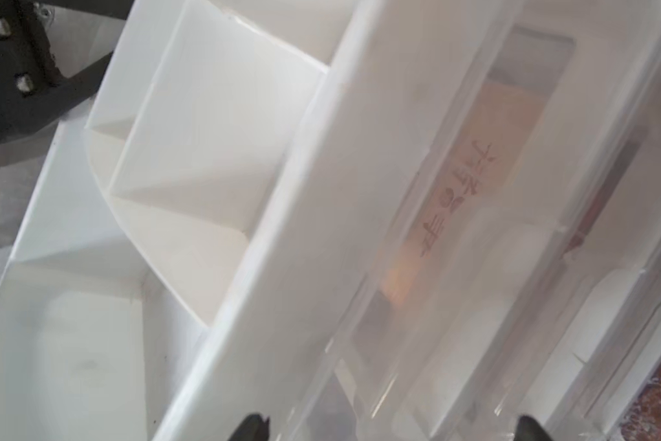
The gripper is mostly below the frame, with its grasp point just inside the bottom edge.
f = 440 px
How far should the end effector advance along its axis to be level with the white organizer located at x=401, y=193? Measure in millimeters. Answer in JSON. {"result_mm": 24}
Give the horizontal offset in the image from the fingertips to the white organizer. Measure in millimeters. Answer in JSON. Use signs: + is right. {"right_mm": 3}
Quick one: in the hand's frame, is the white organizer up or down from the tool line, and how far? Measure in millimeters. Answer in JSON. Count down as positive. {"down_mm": -42}
